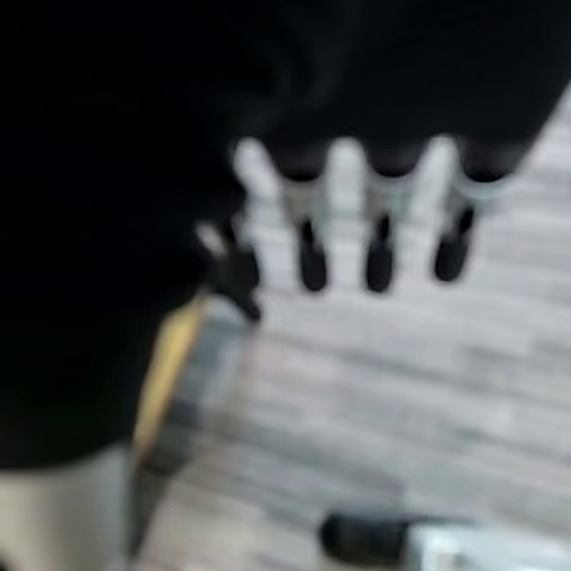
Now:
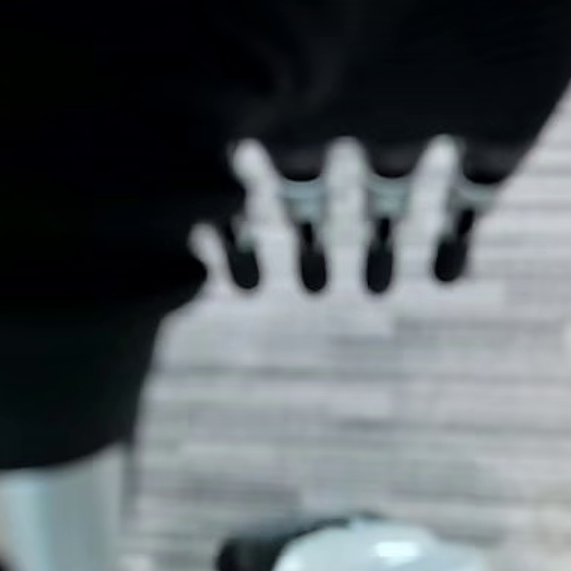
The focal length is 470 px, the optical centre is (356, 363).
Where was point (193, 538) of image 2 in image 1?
[302, 502]
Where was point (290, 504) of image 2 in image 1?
[395, 494]
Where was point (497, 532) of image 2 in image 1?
out of view
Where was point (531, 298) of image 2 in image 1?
out of view
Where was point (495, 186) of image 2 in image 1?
on the gripper
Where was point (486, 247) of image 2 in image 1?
out of view
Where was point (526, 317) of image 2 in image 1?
out of view
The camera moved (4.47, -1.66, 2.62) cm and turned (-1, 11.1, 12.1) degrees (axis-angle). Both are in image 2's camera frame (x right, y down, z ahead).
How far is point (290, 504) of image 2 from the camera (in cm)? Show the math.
Same point in image 1: (395, 494)
Lens distortion: small
Corrected for the turn = (395, 494) rotated by (1, -11.1, -12.1) degrees = (330, 483)
Disparity in x = 330 - 290 = 40 px
Pixels from centre = 330 - 356 = -26 px
Depth = (focal length * move right - pixels from centre * move ahead) / disparity = (470 * 4.47 - (-26) * 2.62) / 40 = (2100.9 - (-68.12)) / 40 = 2169.02 / 40 = 54.2 cm
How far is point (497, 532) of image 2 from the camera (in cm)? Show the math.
Same point in image 1: out of view, so can't triangulate
Depth ≈ 52.3 cm
